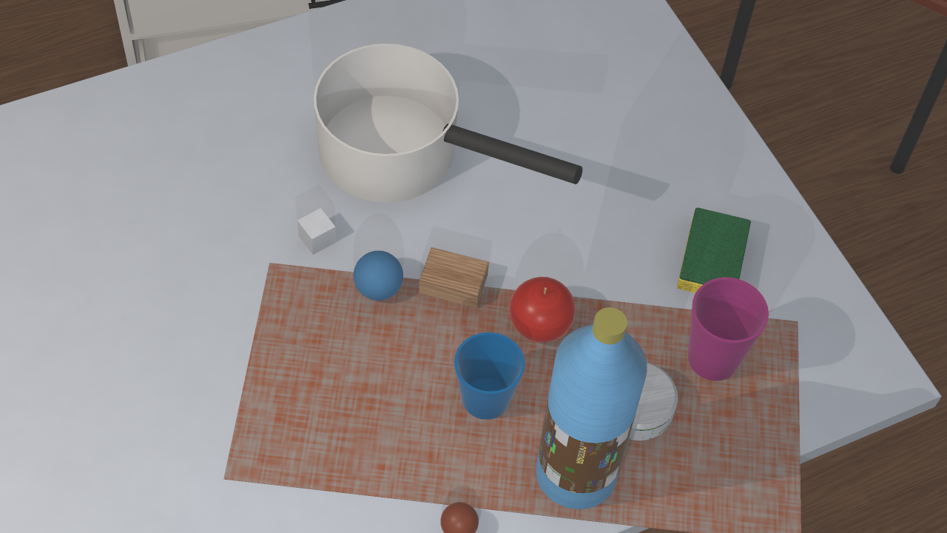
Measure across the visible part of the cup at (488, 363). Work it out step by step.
True size ≈ 9.1 cm
Endpoints: (467, 410), (502, 334)
Size in the image = √((502 - 467)² + (410 - 334)²) = 84 px
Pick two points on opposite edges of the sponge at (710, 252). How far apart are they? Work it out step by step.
True size ≈ 6.6 cm
Endpoints: (686, 247), (742, 260)
Size in the image = √((742 - 686)² + (260 - 247)²) = 57 px
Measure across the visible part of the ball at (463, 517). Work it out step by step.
True size ≈ 3.8 cm
Endpoints: (441, 517), (478, 517)
Size in the image = 478 - 441 = 37 px
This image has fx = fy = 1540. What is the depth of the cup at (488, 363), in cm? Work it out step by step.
Distance = focal length · true size / size in the image = 1540 · 9.1 / 84 = 166.8 cm
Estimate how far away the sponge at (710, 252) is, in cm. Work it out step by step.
Distance = focal length · true size / size in the image = 1540 · 6.6 / 57 = 178.3 cm
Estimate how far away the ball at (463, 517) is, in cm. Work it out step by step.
Distance = focal length · true size / size in the image = 1540 · 3.8 / 37 = 158.2 cm
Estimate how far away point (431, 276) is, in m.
1.755
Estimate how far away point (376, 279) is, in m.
1.726
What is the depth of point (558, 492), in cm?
161.9
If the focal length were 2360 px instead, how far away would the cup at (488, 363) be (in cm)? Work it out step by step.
Distance = focal length · true size / size in the image = 2360 · 9.1 / 84 = 255.7 cm
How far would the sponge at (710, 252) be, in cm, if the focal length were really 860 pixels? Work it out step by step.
Distance = focal length · true size / size in the image = 860 · 6.6 / 57 = 99.6 cm
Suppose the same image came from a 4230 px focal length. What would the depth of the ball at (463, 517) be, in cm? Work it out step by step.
Distance = focal length · true size / size in the image = 4230 · 3.8 / 37 = 434.4 cm
